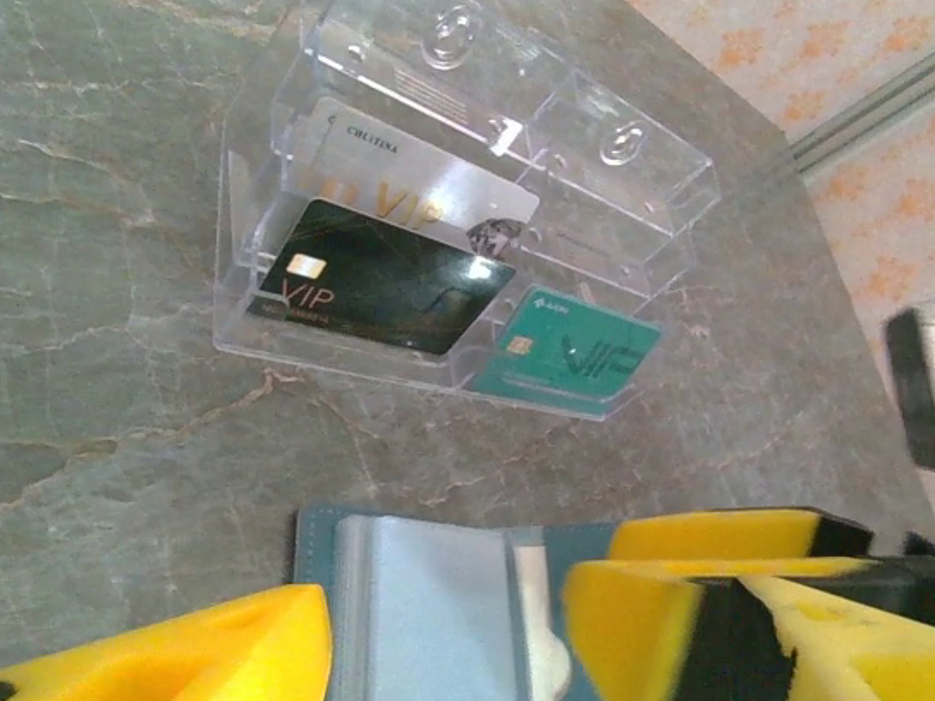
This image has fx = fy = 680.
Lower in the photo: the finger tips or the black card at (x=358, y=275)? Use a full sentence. The finger tips are lower in the photo.
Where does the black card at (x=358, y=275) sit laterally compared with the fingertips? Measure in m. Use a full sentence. The lateral offset of the black card at (x=358, y=275) from the gripper fingertips is 0.060m left.
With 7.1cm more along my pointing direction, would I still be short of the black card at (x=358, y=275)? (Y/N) Y
